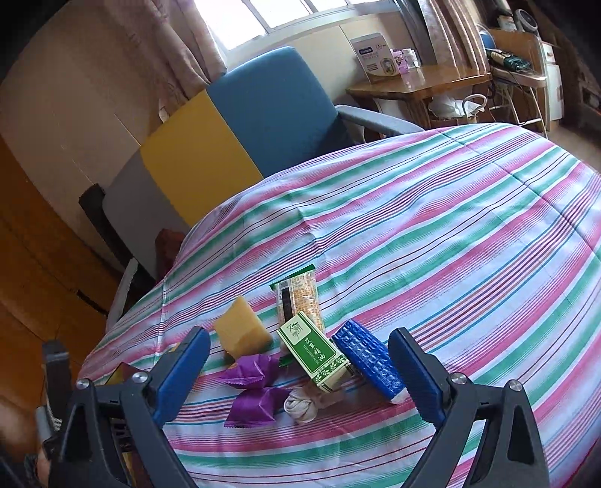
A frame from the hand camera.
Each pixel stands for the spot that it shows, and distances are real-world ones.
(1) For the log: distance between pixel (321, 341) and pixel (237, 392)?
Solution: 14.1 centimetres
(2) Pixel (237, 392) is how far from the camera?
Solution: 23.8 centimetres
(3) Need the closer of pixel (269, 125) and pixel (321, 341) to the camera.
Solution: Pixel (321, 341)
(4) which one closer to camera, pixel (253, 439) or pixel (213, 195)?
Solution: Pixel (253, 439)
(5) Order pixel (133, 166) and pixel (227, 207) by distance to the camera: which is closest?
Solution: Pixel (227, 207)
